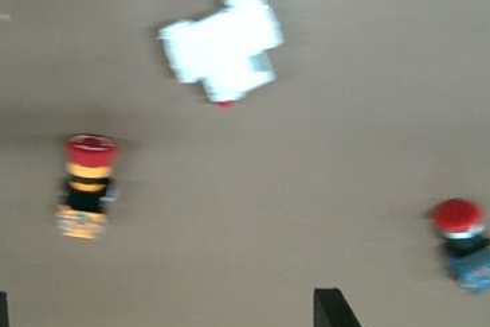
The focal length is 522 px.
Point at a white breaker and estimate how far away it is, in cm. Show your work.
Location: (223, 48)
Edge pixels: (210, 13), (247, 94)
Size in the image = √((247 - 210)² + (94 - 13)²) = 89 px
True size ≈ 6.5 cm
Depth = focal length × true size / size in the image = 522 × 6.5 / 89 = 38.1 cm
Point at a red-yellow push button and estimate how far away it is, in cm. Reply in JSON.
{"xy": [86, 187], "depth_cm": 40.2}
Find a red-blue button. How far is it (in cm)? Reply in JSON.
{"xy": [466, 244], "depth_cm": 44.3}
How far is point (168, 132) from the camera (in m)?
0.426
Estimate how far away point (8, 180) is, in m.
0.425
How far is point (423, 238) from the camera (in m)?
0.468
